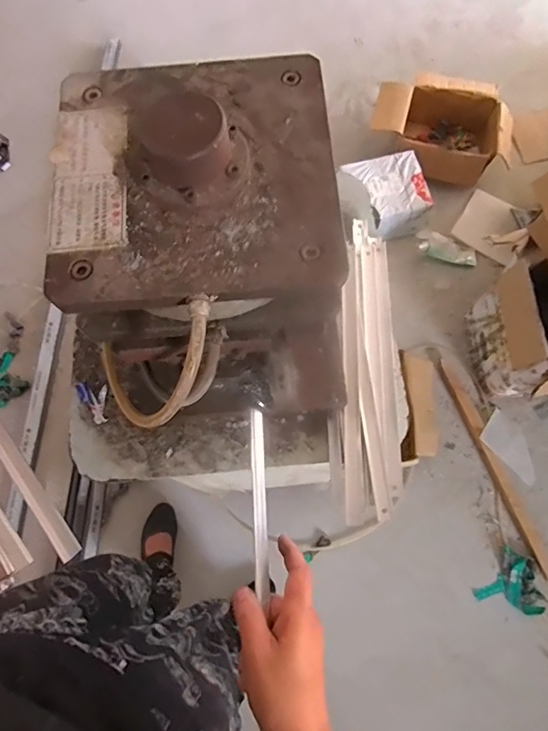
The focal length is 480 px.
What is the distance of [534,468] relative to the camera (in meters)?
1.433

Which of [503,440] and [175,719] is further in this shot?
[503,440]

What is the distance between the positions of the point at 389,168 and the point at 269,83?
4.157ft

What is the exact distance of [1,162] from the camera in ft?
5.871

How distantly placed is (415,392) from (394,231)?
1.917 feet

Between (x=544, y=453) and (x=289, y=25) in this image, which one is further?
(x=289, y=25)

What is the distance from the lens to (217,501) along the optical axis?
143.5 cm

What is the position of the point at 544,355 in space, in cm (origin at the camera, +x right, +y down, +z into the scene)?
(66.8, -2.4, 117.8)

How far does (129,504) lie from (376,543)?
75.8 centimetres

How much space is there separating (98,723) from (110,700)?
2.8 cm

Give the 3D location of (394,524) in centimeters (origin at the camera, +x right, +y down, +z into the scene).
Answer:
(36.7, 48.6, 145.7)

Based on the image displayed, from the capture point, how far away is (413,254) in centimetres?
160.1

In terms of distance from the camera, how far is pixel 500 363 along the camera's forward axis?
53.86 inches

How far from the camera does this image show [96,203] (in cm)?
37.0

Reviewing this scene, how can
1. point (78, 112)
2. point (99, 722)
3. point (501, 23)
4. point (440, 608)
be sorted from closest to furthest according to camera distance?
point (99, 722)
point (78, 112)
point (440, 608)
point (501, 23)

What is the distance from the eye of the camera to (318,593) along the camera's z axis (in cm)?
147.3

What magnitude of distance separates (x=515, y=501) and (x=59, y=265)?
1.427 meters

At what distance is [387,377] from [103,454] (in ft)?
1.188

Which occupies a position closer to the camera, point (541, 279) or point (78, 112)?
point (78, 112)

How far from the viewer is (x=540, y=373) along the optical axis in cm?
118.1

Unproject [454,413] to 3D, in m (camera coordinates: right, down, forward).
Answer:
(0.560, 0.149, 1.483)

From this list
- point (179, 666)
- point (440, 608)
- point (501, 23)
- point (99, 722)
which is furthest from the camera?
point (501, 23)

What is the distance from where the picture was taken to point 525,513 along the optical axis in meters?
1.382
